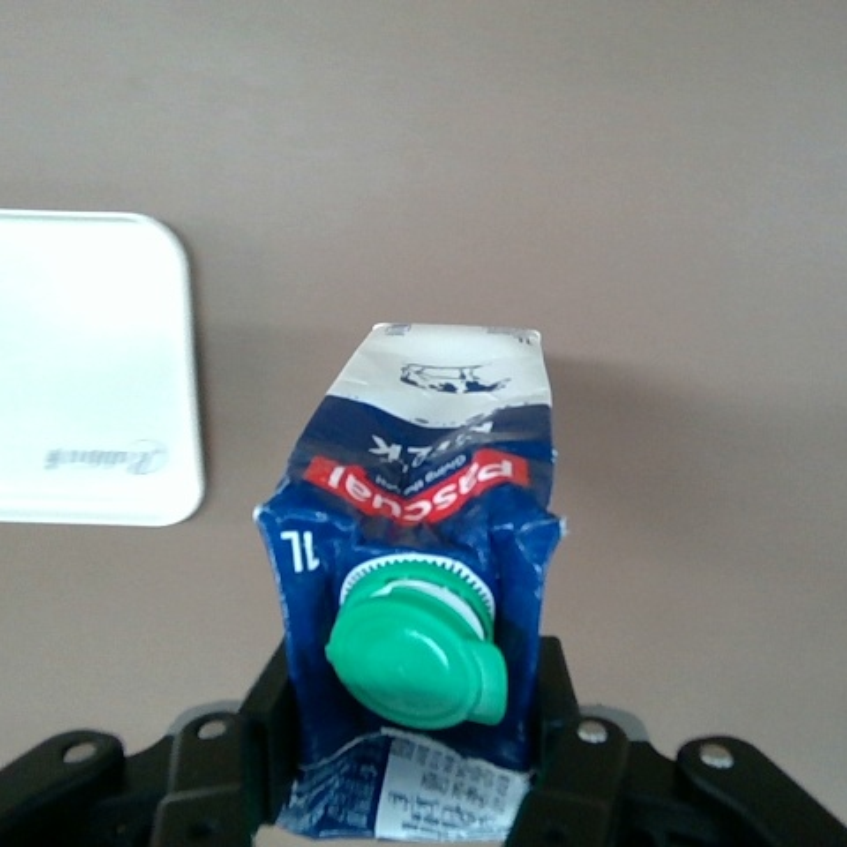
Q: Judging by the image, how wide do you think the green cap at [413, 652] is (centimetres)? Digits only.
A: 2.8
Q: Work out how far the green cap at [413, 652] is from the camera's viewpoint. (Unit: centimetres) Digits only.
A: 11.4
